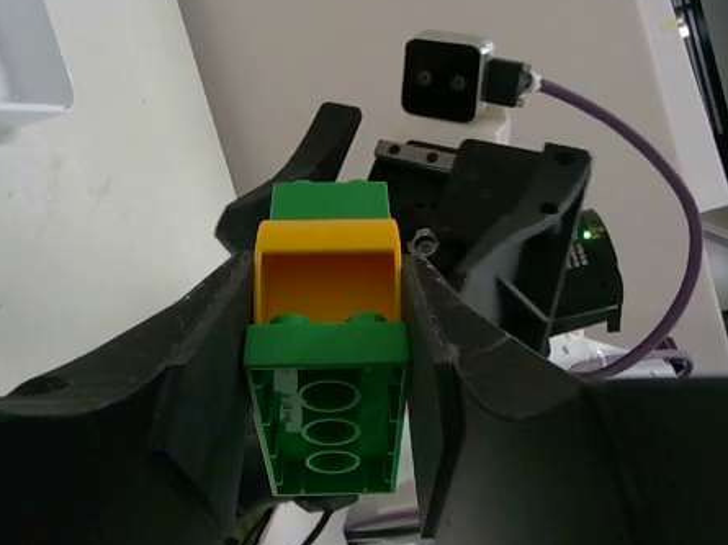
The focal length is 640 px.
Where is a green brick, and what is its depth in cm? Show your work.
Position in the image: (298, 198)
Opposite edges: (272, 199), (388, 199)
Size in pixels = 388 - 272 = 116 px
True size ≈ 3.0 cm
Depth = focal length * true size / size in pixels = 640 * 3.0 / 116 = 16.6 cm
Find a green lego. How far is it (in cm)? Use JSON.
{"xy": [326, 382], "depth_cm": 13.1}
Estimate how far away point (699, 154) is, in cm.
201.8
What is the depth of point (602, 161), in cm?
80.1
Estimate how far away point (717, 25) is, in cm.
352.1
